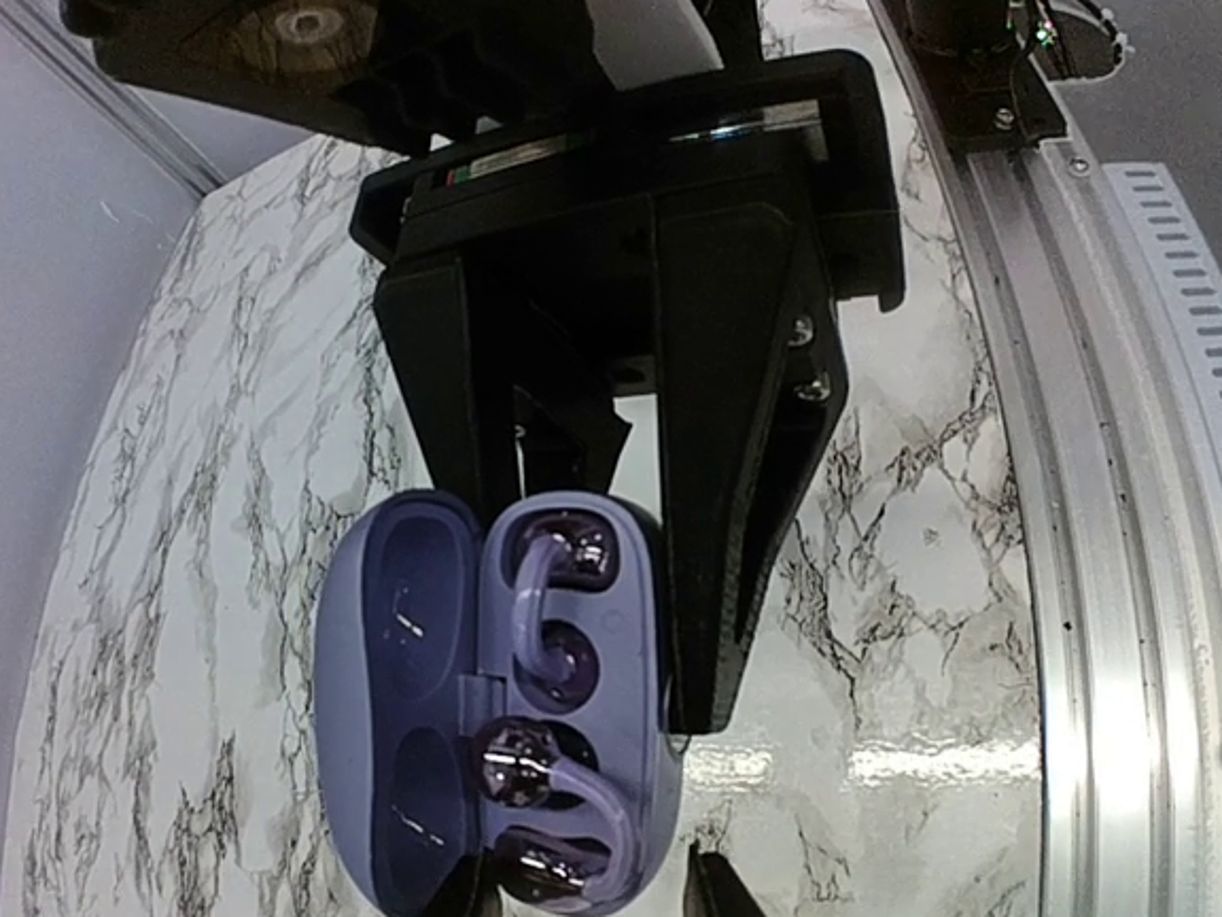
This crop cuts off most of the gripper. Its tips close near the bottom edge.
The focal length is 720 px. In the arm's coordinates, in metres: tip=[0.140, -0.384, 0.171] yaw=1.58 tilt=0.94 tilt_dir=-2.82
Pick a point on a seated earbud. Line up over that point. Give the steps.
Seated earbud: at (565, 875)
Where the gripper would land: (592, 886)
Gap right in the image: about -0.003 m
Gap up in the image: about 0.002 m
Image right, in the arm's axes = (cos(yaw), sin(yaw)) = (cos(1.58), sin(1.58)) = (-0.009, 1.000)
Image up, in the arm's axes = (-sin(yaw), cos(yaw)) = (-1.000, -0.009)
Move = gap right * image right + gap up * image up = -0.003 * (-0.009, 1.000) + 0.002 * (-1.000, -0.009) = (-0.002, -0.003) m
New position = tip + move = (0.140, -0.384) + (-0.002, -0.003) = (0.138, -0.387) m
Length of the move = sqrt((-0.002)^2 + (-0.003)^2) = 0.004 m
Lined up to begin with (within 0.02 m)? 0.004 < 0.02, so yes
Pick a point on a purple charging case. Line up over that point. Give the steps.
Purple charging case: at (414, 667)
Where the gripper would land: (592, 886)
Gap right in the image: about -0.018 m
Gap up in the image: about 0.030 m
Image right, in the arm's axes = (cos(yaw), sin(yaw)) = (cos(1.58), sin(1.58)) = (-0.009, 1.000)
Image up, in the arm's axes = (-sin(yaw), cos(yaw)) = (-1.000, -0.009)
Move = gap right * image right + gap up * image up = -0.018 * (-0.009, 1.000) + 0.030 * (-1.000, -0.009) = (-0.030, -0.018) m
New position = tip + move = (0.140, -0.384) + (-0.030, -0.018) = (0.110, -0.402) m
Length of the move = sqrt((-0.030)^2 + (-0.018)^2) = 0.035 m
Lined up to begin with (within 0.02 m)? 0.035 >= 0.02, so no
